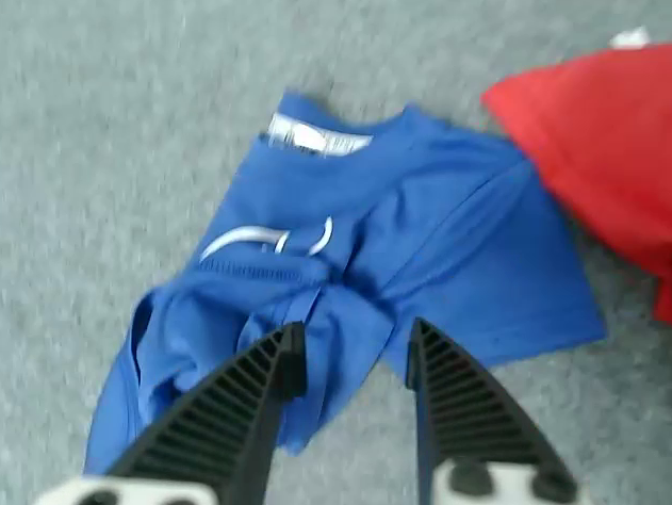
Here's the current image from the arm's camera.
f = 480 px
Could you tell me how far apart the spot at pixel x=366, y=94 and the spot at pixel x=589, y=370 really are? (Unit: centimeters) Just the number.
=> 19.9
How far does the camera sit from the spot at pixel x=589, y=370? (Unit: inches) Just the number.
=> 9.5
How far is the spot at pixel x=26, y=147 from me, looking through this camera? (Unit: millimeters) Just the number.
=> 369
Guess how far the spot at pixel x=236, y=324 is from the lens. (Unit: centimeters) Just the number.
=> 24.2
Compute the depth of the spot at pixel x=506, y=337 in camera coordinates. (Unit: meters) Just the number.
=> 0.249
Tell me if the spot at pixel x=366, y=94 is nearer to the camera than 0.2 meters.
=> no
